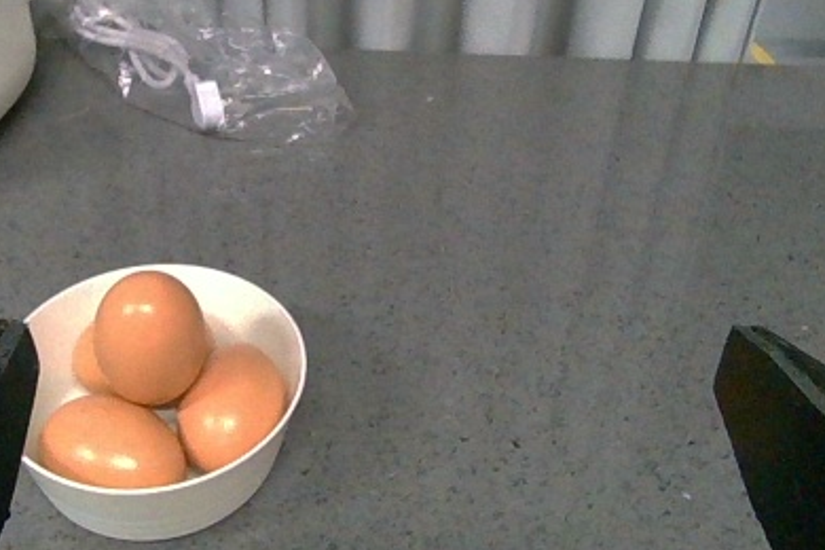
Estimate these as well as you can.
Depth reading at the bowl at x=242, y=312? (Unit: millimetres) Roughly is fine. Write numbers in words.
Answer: Three hundred sixty-seven millimetres
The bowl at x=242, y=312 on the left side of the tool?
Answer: Yes
